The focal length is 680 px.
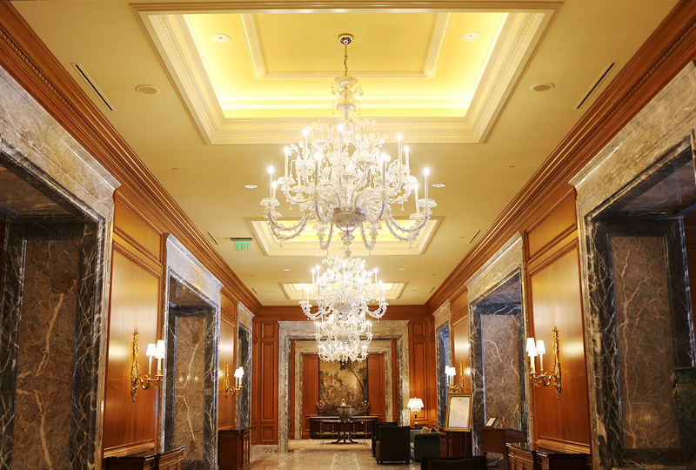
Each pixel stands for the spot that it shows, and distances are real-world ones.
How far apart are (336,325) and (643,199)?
7.83m

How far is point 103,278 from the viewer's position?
259 inches

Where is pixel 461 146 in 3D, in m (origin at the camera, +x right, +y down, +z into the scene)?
(1.19, -0.93, 7.10)

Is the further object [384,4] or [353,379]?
[353,379]

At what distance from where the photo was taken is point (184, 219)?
9820mm

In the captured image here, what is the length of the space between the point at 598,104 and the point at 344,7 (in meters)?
2.63

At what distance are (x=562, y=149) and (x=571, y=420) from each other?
2895mm

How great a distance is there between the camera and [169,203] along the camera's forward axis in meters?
8.89

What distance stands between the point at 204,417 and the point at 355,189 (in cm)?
879

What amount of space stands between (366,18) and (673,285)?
377 centimetres

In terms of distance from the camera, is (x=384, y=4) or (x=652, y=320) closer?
(x=384, y=4)

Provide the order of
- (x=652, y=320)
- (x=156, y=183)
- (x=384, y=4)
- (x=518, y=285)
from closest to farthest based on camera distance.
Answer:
(x=384, y=4) → (x=652, y=320) → (x=156, y=183) → (x=518, y=285)

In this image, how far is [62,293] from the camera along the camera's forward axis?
21.3ft

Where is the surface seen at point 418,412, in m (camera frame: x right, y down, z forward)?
(2.02, 5.04, 19.22)

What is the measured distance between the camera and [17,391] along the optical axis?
20.7ft

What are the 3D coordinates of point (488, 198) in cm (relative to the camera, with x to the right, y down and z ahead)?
(188, -49, 902)

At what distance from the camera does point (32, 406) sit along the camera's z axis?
20.6ft

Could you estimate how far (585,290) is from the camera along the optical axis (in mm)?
6594

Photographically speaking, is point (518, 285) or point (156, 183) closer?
point (156, 183)

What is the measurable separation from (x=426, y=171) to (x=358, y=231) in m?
8.57

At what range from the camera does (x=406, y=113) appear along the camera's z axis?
23.1 ft

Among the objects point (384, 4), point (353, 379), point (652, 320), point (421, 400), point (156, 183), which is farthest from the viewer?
point (353, 379)

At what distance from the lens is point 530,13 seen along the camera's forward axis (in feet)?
16.0
